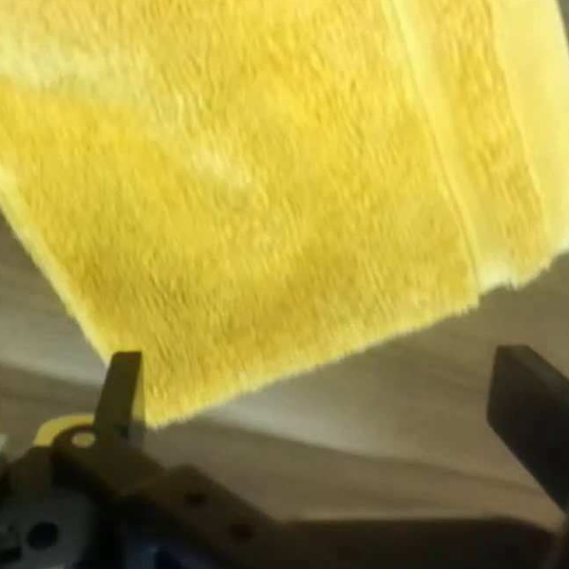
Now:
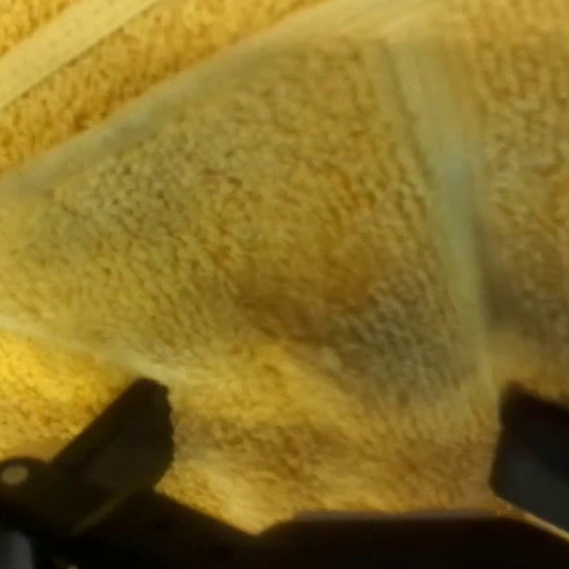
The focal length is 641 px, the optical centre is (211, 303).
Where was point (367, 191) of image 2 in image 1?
out of view
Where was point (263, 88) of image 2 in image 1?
out of view
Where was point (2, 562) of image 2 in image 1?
on the gripper
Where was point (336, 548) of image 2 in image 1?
on the gripper
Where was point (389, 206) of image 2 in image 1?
out of view
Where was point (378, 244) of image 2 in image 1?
out of view
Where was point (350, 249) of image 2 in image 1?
out of view
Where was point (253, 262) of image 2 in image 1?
out of view
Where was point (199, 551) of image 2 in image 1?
on the gripper
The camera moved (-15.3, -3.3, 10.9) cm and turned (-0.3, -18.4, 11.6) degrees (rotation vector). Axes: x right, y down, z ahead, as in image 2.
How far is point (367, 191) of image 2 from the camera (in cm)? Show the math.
Match in image 1: out of view, so can't triangulate
Depth: about 12.2 cm
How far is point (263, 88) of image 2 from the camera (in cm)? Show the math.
Match in image 1: out of view, so can't triangulate
Depth: about 11.8 cm
